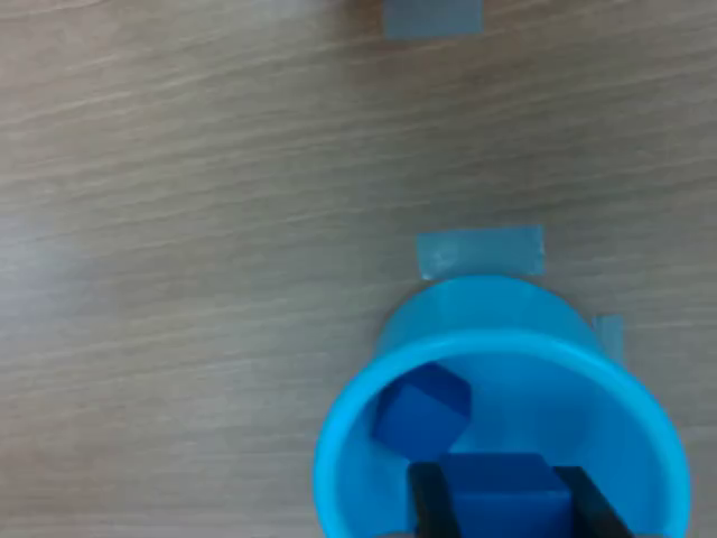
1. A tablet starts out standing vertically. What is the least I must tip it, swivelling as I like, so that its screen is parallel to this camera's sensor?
70 deg
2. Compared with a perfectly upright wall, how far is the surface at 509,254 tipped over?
89 deg
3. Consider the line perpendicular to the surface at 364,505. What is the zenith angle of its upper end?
88 deg
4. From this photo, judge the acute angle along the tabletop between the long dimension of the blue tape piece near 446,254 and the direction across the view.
6 deg
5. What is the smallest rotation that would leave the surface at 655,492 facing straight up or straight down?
78 deg
